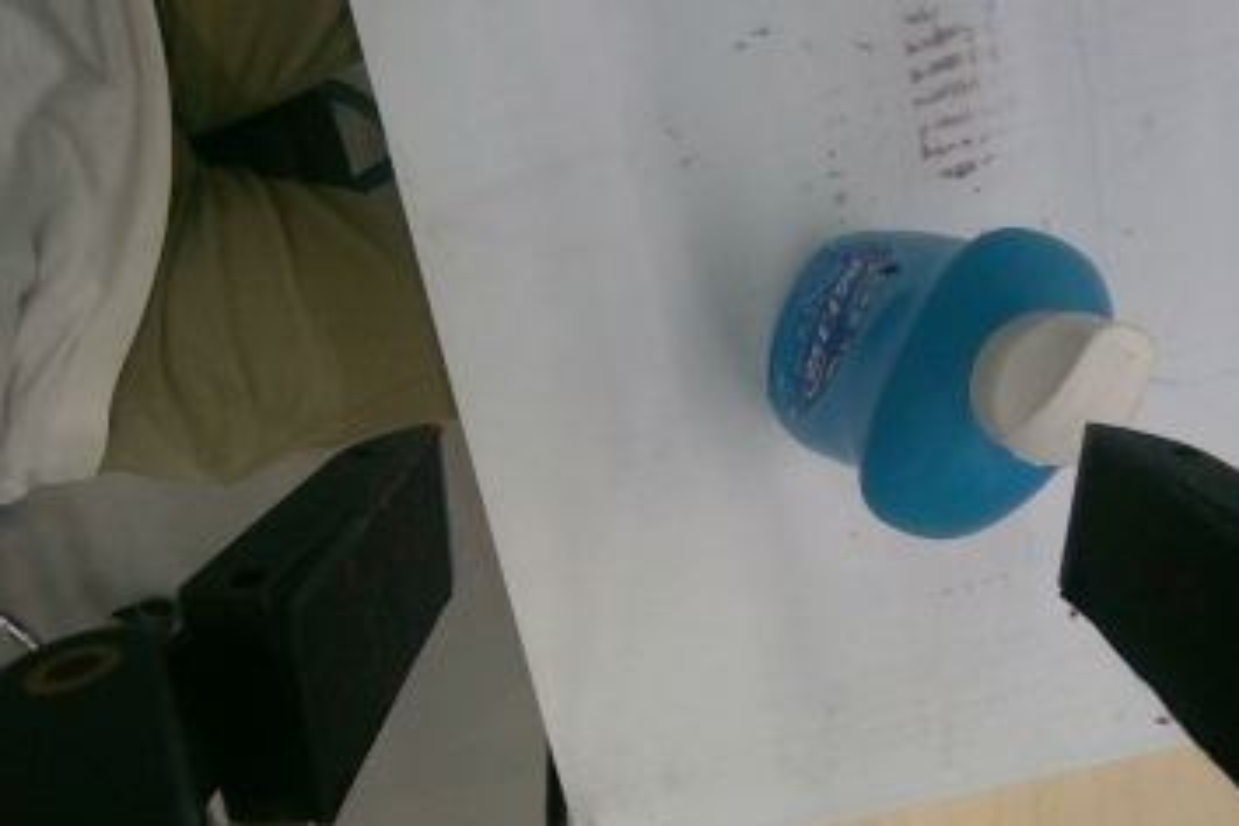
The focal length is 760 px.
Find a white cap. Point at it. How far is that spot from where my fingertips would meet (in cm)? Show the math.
Where the fingertips would meet: pixel (745, 463), depth ≈ 11.2 cm
White cap: pixel (1065, 365), depth ≈ 14.9 cm
Forward = object depth - fingertip depth = 14.9 - 11.2 = 3.7 cm
Right of the fingertips ≈ 6.6 cm
Down from the fingertips ≈ -1.7 cm
Straight-line distance = √(forward² + right² + down²) = √(3.7² + 6.6² + (-1.7)²) = 7.8 cm
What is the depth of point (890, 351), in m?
0.195
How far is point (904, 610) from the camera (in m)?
0.372
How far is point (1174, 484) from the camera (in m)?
0.081
